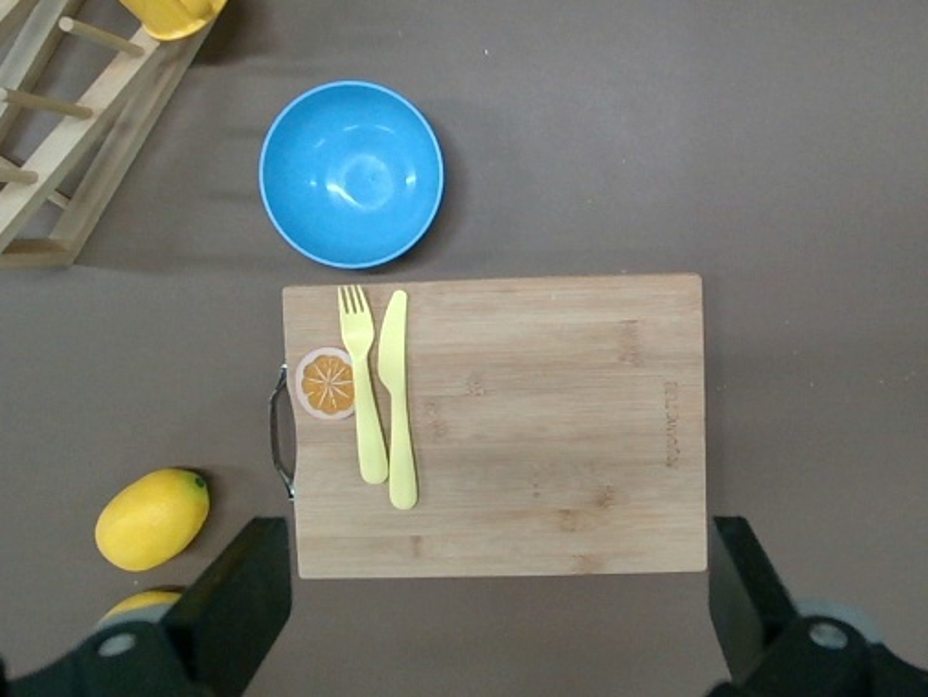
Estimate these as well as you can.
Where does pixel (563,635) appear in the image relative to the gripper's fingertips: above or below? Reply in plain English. Pixel (563,635) appears below the gripper's fingertips in the image.
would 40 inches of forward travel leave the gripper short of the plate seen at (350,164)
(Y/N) N
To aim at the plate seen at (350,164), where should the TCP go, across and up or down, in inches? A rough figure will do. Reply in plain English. Centering the claw on the plate seen at (350,164) means moving it 6 inches to the left and 4 inches up.
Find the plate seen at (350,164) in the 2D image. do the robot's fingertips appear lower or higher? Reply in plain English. The robot's fingertips are lower in the 2D image.
